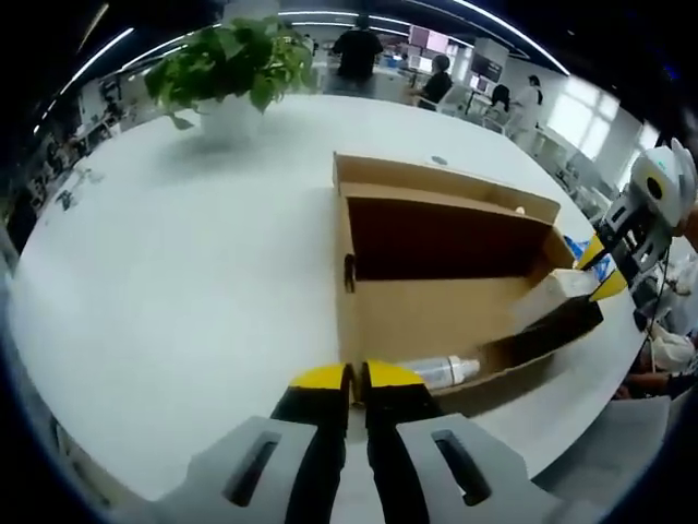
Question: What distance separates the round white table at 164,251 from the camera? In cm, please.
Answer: 22.4 cm

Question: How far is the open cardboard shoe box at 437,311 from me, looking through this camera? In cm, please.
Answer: 21.9 cm

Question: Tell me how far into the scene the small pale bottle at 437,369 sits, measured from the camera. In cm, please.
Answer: 16.2 cm

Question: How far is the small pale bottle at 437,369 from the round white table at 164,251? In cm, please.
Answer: 34.0 cm

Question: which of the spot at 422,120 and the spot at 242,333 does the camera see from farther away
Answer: the spot at 422,120

